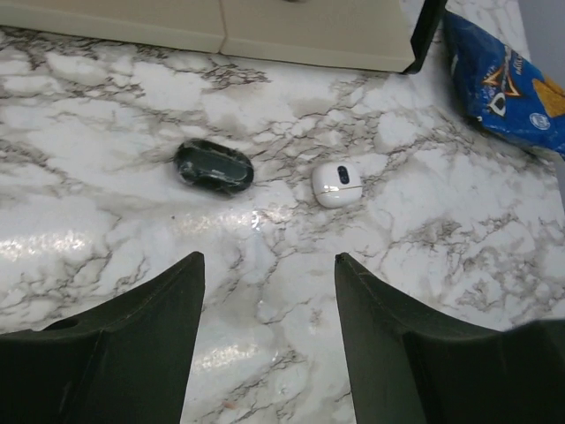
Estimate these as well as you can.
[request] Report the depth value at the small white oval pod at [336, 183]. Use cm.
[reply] Close to 33.9 cm.
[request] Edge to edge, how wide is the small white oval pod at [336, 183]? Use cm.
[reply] 5.0 cm
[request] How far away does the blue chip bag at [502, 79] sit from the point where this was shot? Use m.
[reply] About 0.492 m from the camera.
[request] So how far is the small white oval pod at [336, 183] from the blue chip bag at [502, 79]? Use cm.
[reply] 34.6 cm or so.
